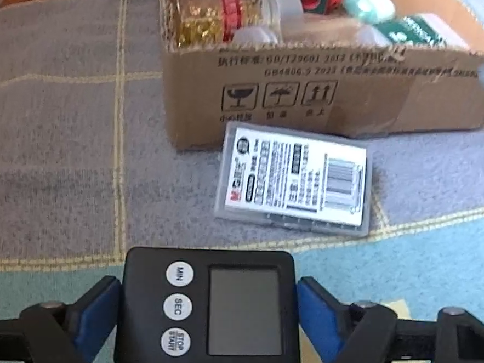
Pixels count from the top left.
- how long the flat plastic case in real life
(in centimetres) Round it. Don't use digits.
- nine centimetres
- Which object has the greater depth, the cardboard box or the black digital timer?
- the cardboard box
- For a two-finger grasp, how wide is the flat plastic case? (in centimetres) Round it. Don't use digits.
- five centimetres
